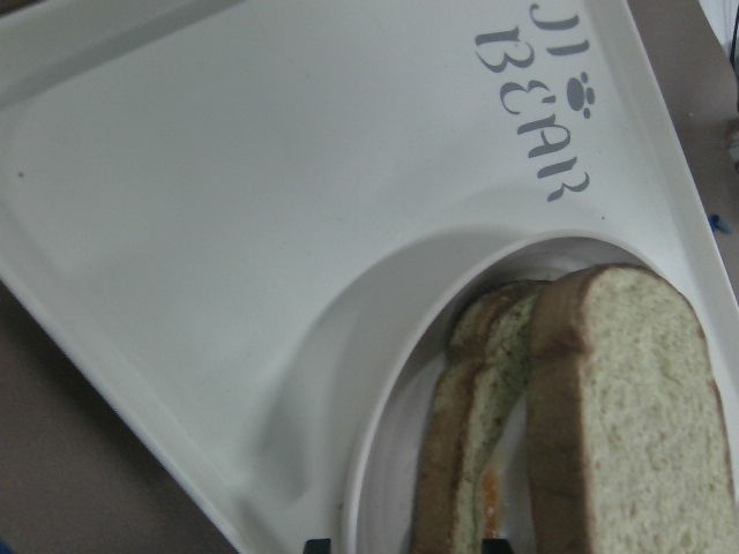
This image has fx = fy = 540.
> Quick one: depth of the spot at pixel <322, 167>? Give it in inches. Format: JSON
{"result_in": 7.1}
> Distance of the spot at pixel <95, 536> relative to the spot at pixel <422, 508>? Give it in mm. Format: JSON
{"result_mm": 101}
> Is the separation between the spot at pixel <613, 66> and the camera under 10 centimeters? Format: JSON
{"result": false}
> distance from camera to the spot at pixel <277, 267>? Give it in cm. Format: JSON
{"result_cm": 17.3}
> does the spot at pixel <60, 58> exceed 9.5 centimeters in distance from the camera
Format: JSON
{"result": true}
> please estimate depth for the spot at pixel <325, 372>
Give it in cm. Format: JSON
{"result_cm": 18.2}
